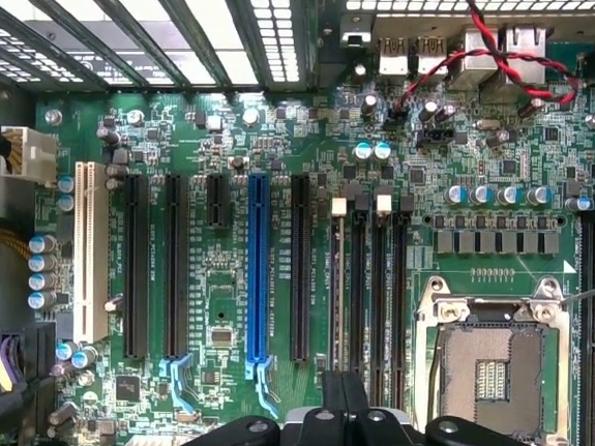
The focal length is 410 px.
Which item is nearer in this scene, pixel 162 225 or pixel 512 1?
pixel 512 1

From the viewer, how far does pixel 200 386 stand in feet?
0.672

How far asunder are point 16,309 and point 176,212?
0.307 ft

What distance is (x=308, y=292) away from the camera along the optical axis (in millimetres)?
202

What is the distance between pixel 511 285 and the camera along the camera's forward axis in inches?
7.79

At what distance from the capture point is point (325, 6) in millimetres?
163

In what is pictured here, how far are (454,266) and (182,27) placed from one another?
6.25 inches

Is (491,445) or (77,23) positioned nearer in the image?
(491,445)

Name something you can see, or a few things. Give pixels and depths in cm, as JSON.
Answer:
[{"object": "open CPU socket", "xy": [494, 365], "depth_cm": 19.7}, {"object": "ram", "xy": [337, 279], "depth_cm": 20.2}]

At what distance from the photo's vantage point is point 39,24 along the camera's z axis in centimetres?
14.9

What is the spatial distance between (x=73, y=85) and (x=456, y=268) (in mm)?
209

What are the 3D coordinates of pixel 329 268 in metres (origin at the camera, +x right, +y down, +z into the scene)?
(0.016, 0.023, 0.203)

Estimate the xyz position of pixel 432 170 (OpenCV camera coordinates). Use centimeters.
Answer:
(6.7, -2.6, 20.2)

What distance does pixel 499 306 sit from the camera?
19.8 centimetres

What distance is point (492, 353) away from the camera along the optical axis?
19.6 centimetres

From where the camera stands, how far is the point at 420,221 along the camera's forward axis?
0.201m

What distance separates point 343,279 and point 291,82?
9.9cm
